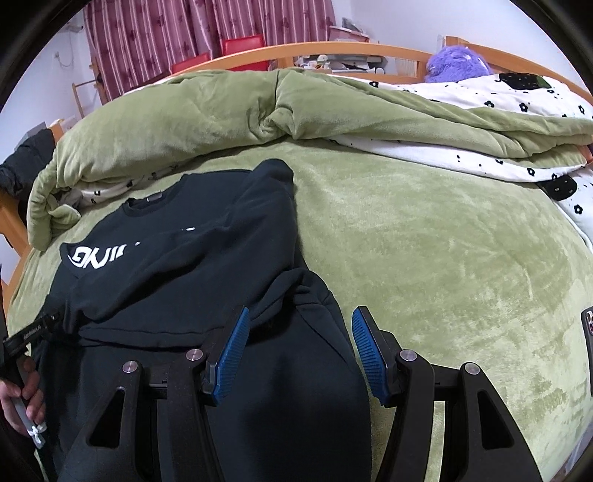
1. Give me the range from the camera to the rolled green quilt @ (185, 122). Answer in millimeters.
Maybe 391 mm.
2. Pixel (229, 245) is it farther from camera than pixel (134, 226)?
no
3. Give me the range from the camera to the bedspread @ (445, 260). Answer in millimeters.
Somewhere near 228 mm.
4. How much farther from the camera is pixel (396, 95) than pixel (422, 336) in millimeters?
221 mm farther.
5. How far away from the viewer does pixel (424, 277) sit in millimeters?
About 218 mm from the camera.
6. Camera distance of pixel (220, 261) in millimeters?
Approximately 215 mm.
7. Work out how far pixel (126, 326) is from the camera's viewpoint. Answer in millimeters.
It's roughly 192 mm from the lens.
